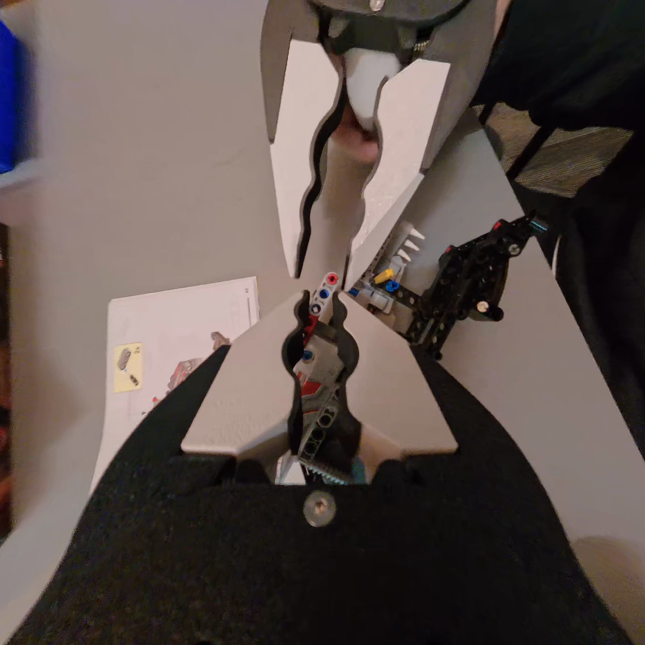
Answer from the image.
**The spot at pixel x=589, y=118 from the chassis at x=467, y=289, distance?
a. 9.0 cm
b. 21.6 cm
c. 33.4 cm
d. 13.9 cm**
b

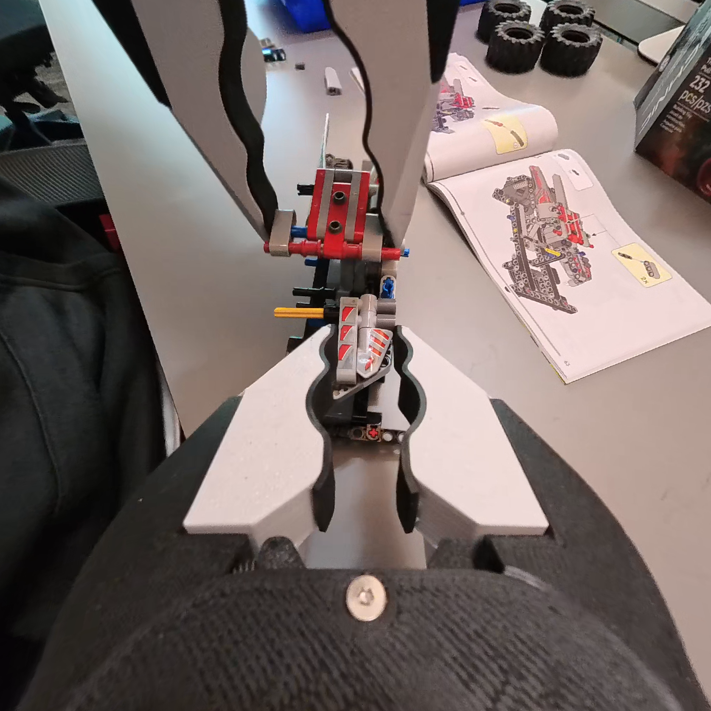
**The model at x=338, y=212 from the grey table at x=619, y=459, distance?
a. 4.4 cm
b. 19.8 cm
c. 9.3 cm**
b

